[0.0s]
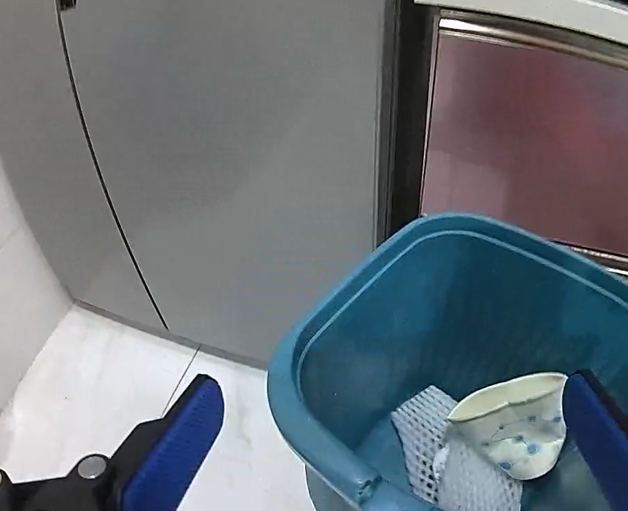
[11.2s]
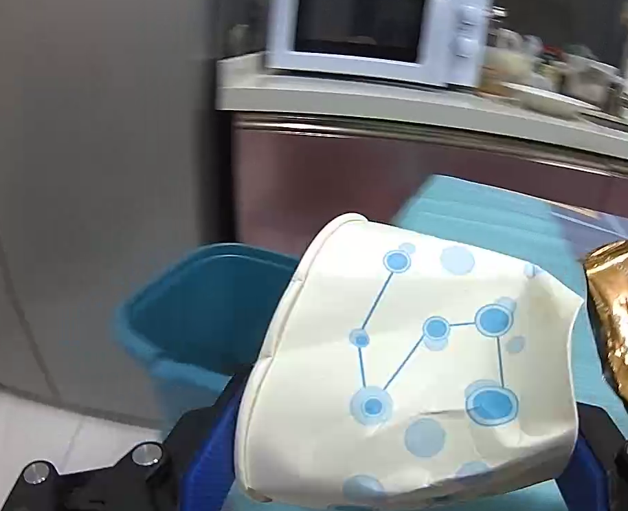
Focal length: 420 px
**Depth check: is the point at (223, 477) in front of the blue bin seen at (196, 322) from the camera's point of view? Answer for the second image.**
yes

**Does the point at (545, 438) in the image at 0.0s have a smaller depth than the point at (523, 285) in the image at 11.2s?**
no

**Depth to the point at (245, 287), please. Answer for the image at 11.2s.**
538 mm

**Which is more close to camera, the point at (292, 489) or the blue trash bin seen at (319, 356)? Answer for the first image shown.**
the blue trash bin seen at (319, 356)

